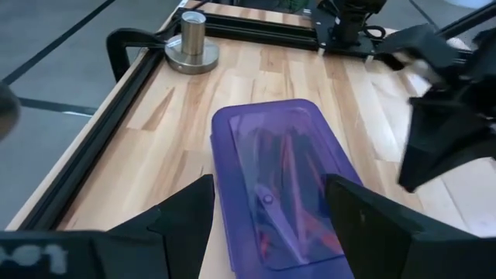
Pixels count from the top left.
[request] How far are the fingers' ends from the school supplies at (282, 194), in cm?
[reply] 12.9
